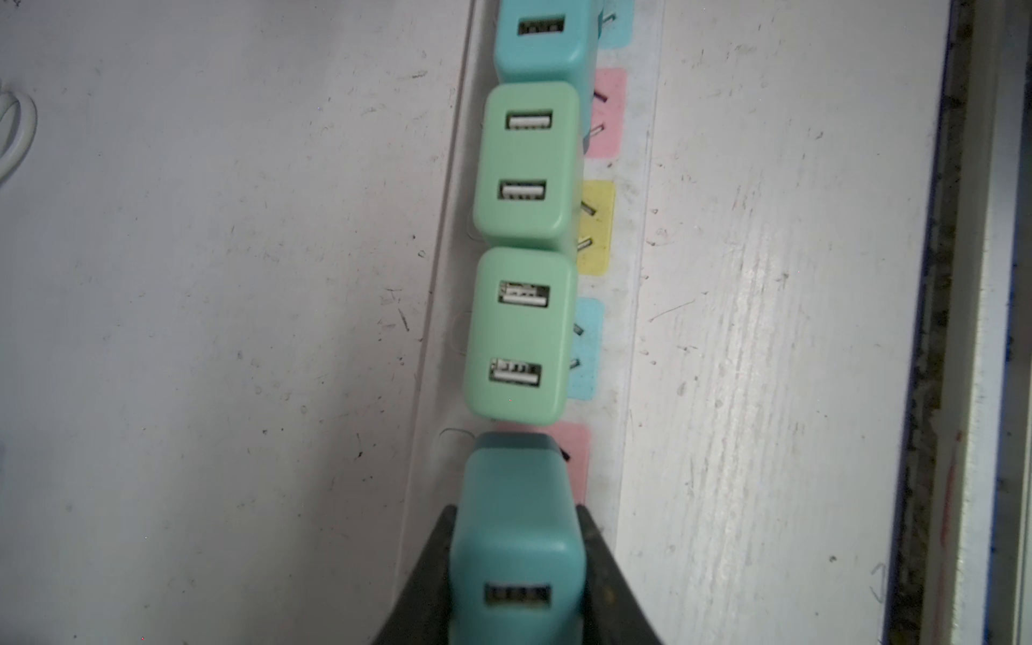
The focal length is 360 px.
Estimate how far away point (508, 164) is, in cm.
9.4
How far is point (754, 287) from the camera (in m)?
0.149
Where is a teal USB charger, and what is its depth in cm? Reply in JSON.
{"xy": [517, 490], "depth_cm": 8.1}
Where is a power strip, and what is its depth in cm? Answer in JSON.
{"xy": [622, 364], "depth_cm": 12.8}
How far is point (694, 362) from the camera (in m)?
0.151
